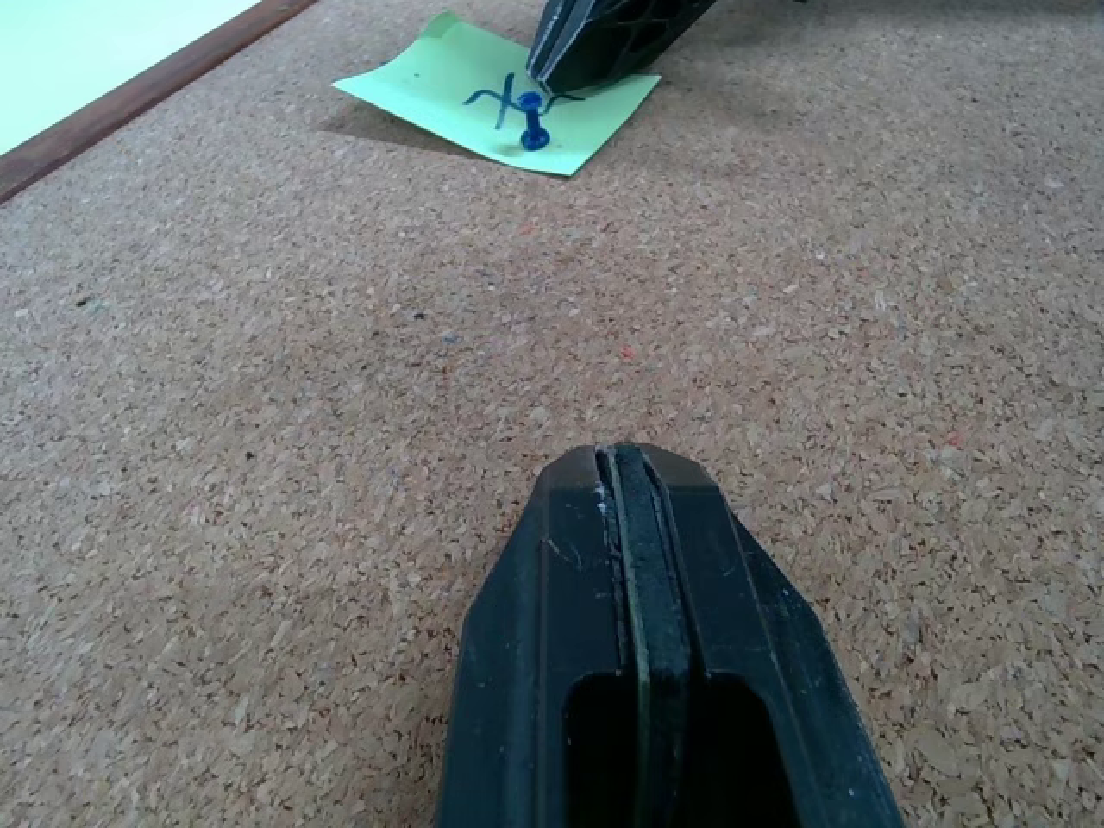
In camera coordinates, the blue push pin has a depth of seventeen centimetres.
